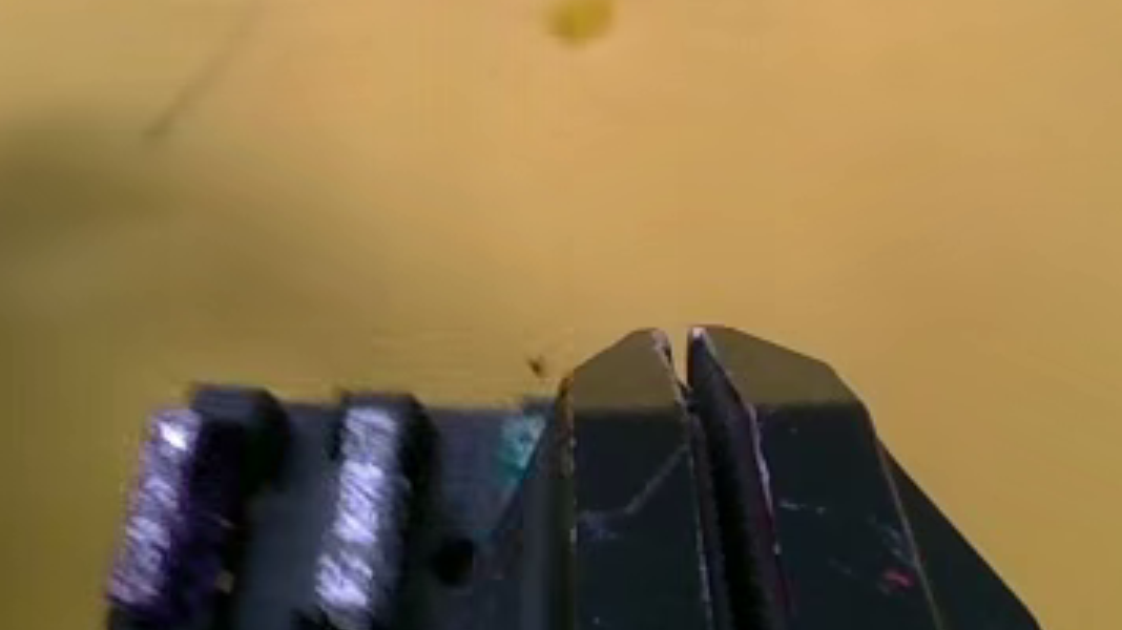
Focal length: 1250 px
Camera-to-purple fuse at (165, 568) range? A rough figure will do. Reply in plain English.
11 cm, roughly.

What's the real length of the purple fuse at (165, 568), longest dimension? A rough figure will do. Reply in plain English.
Estimated 2 cm.

